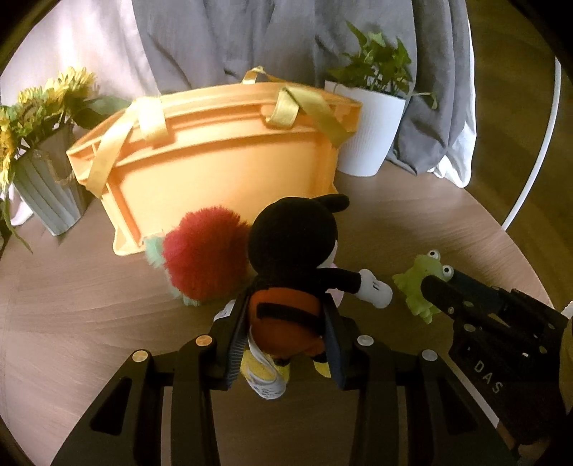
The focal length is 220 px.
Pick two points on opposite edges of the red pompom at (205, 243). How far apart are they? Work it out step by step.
Real size ≈ 7.2 cm
Edges: (203, 301), (207, 207)
Size in pixels = √((207 - 203)² + (301 - 207)²) = 94 px
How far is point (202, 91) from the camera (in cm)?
25.1
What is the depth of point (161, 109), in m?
0.12
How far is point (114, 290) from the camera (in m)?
0.18
